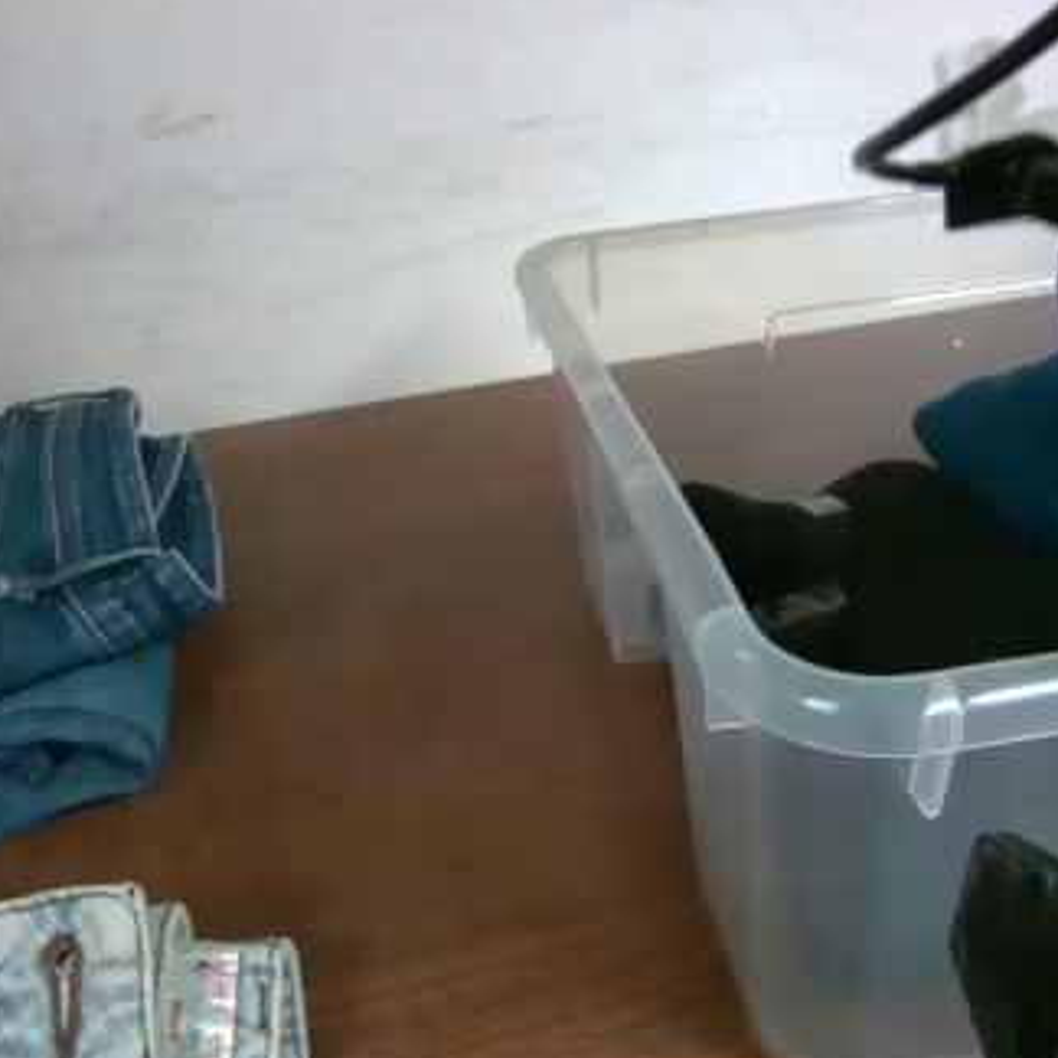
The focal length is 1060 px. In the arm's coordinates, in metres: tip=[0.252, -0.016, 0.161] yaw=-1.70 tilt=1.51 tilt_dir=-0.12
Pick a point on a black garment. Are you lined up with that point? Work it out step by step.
Black garment: pixel (893, 582)
Going straight down, the gripper lands: below the picture
Error right in the picture: about 0.119 m
Error up in the picture: about 0.196 m
Picture right, in the arm's axes = (cos(yaw), sin(yaw)) = (cos(-1.70), sin(-1.70)) = (-0.129, -0.992)
Picture up, in the arm's axes = (-sin(yaw), cos(yaw)) = (0.992, -0.129)
Move = error right * picture right + error up * picture up = 0.119 * (-0.129, -0.992) + 0.196 * (0.992, -0.129) = (0.179, -0.143) m
New position = tip + move = (0.252, -0.016) + (0.179, -0.143) = (0.431, -0.159) m
Length of the move = sqrt(0.179^2 + (-0.143)^2) = 0.229 m
Lined up (within 0.02 m)? 0.229 >= 0.02, so no
